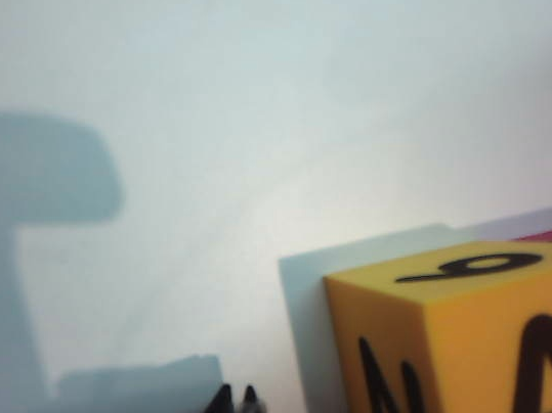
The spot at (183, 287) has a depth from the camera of 0.119 m.
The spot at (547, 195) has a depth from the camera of 0.147 m.
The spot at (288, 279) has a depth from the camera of 0.126 m.
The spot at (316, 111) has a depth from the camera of 0.129 m.
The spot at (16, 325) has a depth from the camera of 0.110 m.
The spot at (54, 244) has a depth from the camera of 0.112 m.
